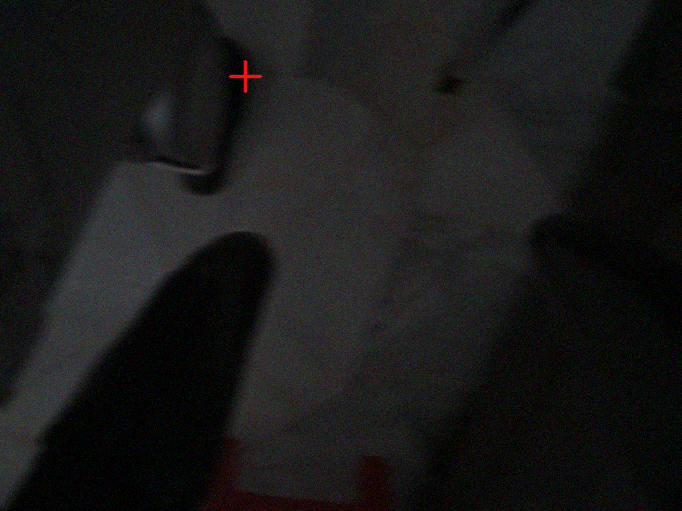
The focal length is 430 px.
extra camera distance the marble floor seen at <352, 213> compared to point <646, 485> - 55.0cm
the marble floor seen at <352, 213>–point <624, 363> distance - 55.4cm
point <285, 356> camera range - 69.1cm
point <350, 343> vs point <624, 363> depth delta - 62.1cm
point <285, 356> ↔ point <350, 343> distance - 10.6cm
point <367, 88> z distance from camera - 56.2cm
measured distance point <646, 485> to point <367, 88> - 55.2cm
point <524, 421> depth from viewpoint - 55.5cm
